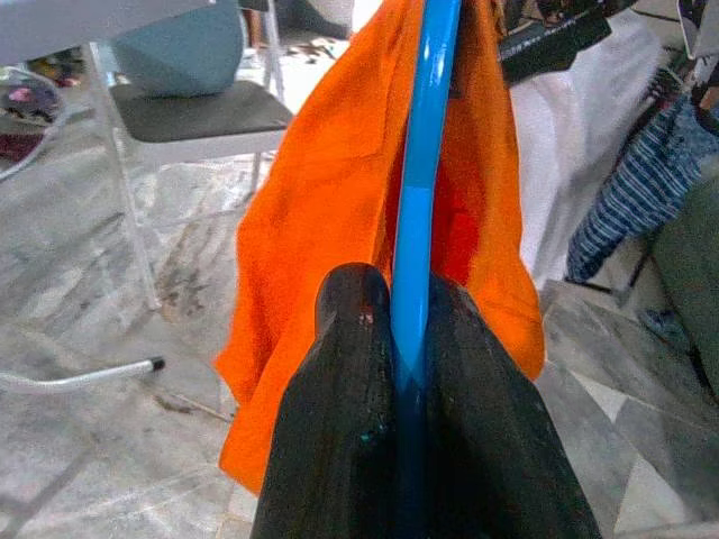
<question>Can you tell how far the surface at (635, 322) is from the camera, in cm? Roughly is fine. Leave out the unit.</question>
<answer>124</answer>
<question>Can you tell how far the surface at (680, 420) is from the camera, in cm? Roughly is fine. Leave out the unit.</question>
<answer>102</answer>
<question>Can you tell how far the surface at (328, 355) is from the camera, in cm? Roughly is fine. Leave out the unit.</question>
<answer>7</answer>
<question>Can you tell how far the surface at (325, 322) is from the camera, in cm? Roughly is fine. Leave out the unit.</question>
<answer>7</answer>
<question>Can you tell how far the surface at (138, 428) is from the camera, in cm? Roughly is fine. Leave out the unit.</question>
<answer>85</answer>
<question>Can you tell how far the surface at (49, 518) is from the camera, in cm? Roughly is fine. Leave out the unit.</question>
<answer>73</answer>
